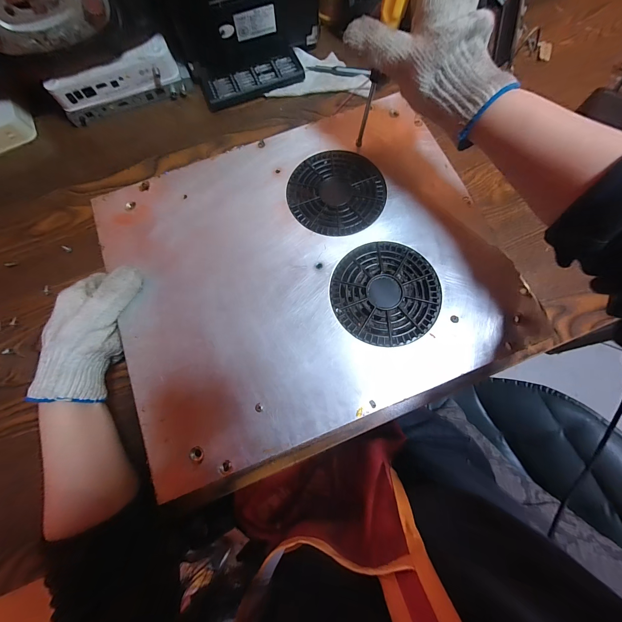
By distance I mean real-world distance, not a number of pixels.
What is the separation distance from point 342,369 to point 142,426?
0.644 feet

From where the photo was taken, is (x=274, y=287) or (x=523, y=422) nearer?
(x=274, y=287)

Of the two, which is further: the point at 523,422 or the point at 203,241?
the point at 523,422

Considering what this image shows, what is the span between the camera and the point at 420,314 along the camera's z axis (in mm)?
275

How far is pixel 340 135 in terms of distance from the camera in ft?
1.066

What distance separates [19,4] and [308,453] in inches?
23.14

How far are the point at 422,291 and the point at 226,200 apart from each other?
0.783 ft

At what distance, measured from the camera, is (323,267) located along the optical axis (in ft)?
0.941

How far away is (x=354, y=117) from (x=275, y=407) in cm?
34.4

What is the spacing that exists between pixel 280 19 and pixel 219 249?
1.224 feet

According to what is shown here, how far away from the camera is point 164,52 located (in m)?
0.380

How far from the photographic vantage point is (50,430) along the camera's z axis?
0.239m

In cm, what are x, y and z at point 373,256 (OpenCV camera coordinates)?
(6.7, -5.8, 28.9)

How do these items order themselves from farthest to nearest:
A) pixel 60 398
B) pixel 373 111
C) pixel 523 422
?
pixel 523 422 > pixel 373 111 > pixel 60 398

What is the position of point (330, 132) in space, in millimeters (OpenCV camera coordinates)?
(24, -215, 326)

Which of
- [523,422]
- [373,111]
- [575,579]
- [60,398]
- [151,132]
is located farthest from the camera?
[523,422]

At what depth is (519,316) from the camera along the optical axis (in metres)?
0.273

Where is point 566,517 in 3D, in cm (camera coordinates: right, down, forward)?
(43.1, 34.8, 45.6)

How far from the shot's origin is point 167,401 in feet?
0.852

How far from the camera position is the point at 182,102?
0.426 metres

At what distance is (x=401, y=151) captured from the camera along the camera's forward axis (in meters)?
0.323

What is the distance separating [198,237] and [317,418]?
0.229m

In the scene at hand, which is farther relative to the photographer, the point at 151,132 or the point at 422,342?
the point at 151,132
